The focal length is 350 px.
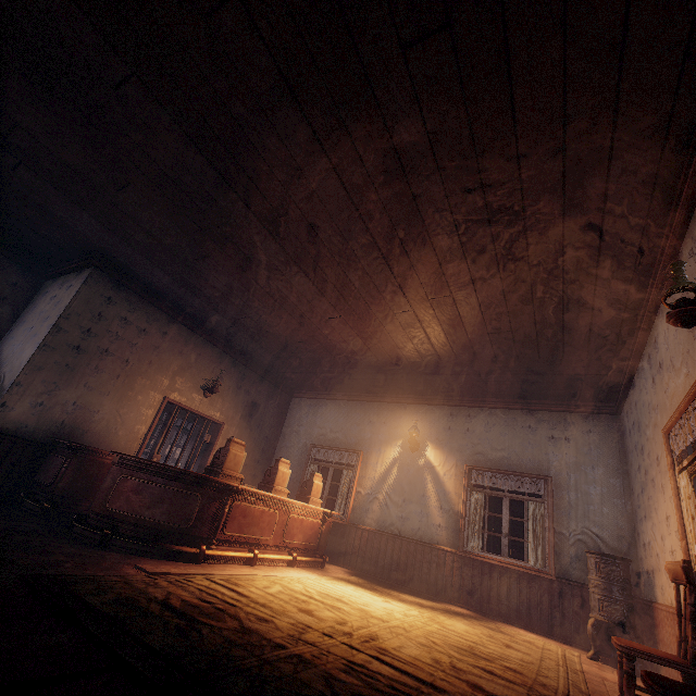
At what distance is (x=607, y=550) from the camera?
5.68m

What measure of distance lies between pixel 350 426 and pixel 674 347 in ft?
22.2

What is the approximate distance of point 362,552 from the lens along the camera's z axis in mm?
7355

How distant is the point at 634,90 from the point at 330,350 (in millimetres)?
5800

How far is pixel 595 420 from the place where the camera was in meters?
6.64

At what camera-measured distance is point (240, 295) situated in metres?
6.18

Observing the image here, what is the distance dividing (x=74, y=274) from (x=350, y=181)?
5.75 metres

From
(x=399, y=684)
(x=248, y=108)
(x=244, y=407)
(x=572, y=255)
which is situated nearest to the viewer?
(x=399, y=684)

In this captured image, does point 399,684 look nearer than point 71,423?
Yes

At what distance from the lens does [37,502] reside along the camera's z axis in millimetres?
4754

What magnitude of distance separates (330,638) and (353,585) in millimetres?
3032

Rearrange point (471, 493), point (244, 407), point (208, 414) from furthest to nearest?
point (244, 407), point (208, 414), point (471, 493)

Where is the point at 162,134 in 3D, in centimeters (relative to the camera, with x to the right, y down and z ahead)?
(-193, -222, 362)

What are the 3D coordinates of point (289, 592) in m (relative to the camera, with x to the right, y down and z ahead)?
(-0.65, 2.73, 3.88)

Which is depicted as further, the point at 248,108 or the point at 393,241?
the point at 393,241

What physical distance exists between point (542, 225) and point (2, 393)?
24.3ft

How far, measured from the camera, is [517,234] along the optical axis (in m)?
3.71

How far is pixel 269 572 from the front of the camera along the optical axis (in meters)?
4.84

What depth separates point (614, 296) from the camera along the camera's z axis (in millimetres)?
4168

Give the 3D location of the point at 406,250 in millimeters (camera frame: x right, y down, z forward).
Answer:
(718, -1201, 4293)

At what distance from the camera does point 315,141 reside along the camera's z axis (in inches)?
130

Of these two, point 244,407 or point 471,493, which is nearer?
point 471,493

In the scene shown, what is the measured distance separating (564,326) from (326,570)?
19.1 ft
